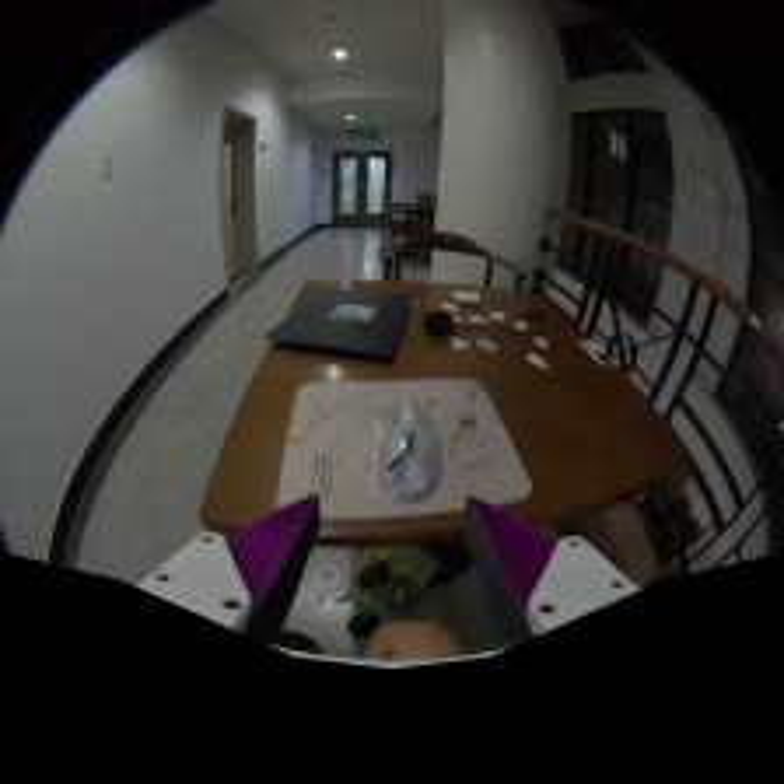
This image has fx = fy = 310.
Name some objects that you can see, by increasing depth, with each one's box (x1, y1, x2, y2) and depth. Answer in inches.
- white desk mat: [276, 378, 532, 522]; 13.0 in
- clear plastic bag: [378, 402, 441, 500]; 13.1 in
- black laptop: [266, 290, 416, 360]; 22.0 in
- wooden chair: [378, 231, 525, 290]; 46.3 in
- wooden chair: [382, 203, 434, 245]; 168.1 in

